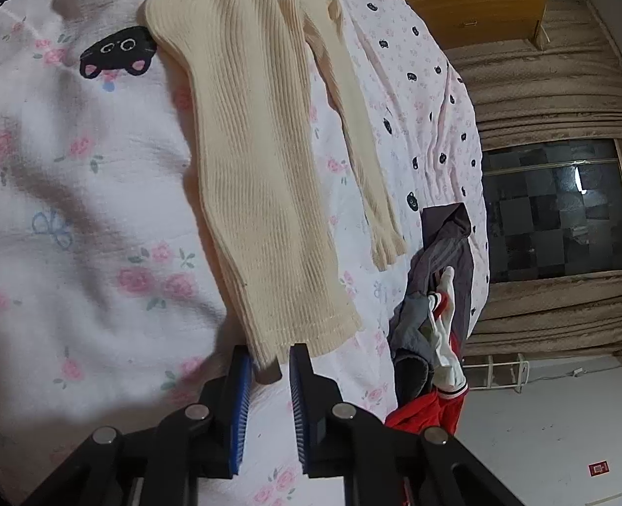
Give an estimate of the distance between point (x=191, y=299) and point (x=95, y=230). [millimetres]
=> 43 millimetres
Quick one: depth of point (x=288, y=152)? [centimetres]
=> 15.4 centimetres
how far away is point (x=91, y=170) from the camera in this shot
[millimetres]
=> 76 millimetres
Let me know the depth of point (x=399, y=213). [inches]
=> 15.9 inches
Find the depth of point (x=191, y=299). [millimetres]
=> 104 millimetres
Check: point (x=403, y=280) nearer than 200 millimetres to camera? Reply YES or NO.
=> NO
